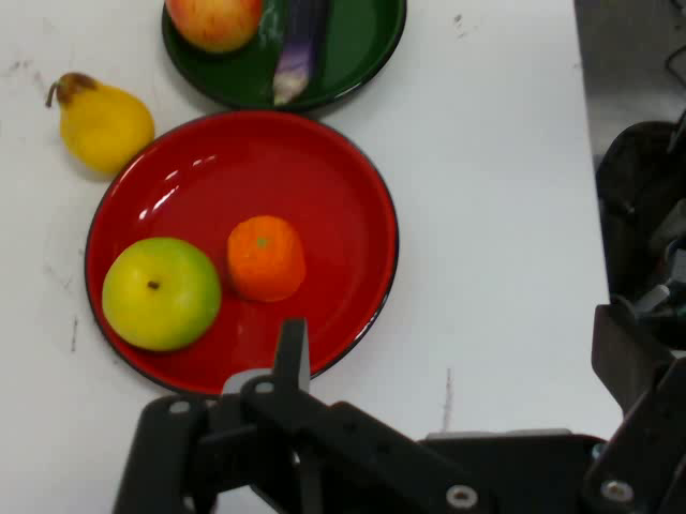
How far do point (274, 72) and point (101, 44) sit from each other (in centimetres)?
17.6

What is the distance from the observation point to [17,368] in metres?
0.514

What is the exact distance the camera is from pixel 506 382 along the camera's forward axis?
0.485m

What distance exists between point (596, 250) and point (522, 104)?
14.8cm

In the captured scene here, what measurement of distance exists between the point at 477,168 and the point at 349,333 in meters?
0.189

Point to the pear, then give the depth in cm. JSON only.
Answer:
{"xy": [102, 122], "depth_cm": 51.9}

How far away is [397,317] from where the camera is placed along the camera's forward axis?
0.509 metres

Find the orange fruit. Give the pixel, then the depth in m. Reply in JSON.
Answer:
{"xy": [265, 259], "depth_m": 0.476}

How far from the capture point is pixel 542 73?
587 mm

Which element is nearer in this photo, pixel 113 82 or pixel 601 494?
pixel 601 494

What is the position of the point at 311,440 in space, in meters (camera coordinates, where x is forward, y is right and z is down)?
(0.115, -0.006, 0.033)

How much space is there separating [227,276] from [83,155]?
15.5 centimetres

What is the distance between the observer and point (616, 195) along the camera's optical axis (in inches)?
39.42

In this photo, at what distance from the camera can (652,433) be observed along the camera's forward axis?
108mm

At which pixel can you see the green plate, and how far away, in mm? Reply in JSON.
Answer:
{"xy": [364, 55], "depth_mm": 593}

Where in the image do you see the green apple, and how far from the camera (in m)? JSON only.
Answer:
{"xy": [162, 295], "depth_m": 0.458}

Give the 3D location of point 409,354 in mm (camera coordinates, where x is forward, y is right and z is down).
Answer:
(498, 51, 76)

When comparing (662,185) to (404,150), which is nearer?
(404,150)

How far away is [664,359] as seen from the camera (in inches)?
5.76

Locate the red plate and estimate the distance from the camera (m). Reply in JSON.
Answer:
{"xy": [354, 215], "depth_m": 0.523}

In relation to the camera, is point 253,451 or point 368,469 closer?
point 368,469

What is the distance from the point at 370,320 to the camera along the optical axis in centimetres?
47.2
